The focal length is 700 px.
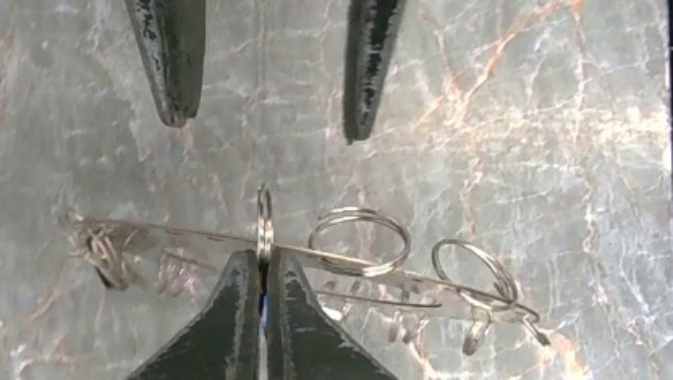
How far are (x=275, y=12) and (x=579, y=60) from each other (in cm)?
14.5

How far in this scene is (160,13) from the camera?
0.105 m

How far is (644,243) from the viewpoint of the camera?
0.331m

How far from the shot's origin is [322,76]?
33.4 cm

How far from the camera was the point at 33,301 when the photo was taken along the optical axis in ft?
1.051

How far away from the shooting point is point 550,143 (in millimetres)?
334

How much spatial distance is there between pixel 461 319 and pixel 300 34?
0.502ft

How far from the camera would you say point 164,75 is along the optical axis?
0.371 feet

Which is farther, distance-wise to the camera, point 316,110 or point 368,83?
point 316,110

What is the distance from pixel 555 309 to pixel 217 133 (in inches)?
6.89

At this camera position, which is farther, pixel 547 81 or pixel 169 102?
pixel 547 81

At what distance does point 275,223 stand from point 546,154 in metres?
0.129

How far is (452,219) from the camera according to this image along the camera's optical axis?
0.329 metres

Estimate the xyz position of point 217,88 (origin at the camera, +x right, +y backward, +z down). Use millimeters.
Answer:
(-58, -332, -49)

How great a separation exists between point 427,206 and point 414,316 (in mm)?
51

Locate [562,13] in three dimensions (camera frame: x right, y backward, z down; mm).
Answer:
(106, -340, -84)

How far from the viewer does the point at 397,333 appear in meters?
0.324

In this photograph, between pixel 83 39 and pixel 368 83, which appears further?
pixel 83 39

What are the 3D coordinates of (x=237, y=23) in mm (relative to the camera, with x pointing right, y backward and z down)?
(-49, -335, -81)

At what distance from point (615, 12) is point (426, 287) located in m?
0.158

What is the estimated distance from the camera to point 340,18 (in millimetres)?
337
